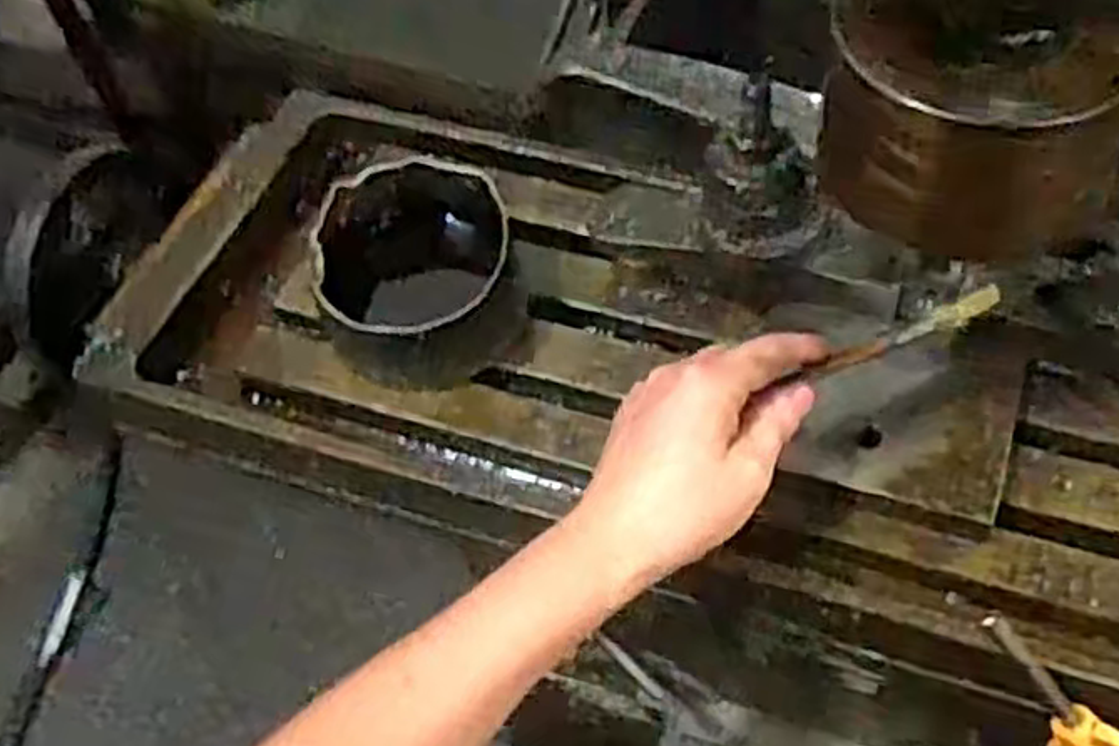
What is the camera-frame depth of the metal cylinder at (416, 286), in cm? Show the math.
Opposite edges: (416, 155), (416, 388)
Actual span across the view ≈ 12.3 cm
Span in the image = 388 - 155 = 233 px
Focal length ≈ 1110 px
Depth = focal length · actual span / span in the image = 1110 · 12.3 / 233 = 58.6 cm
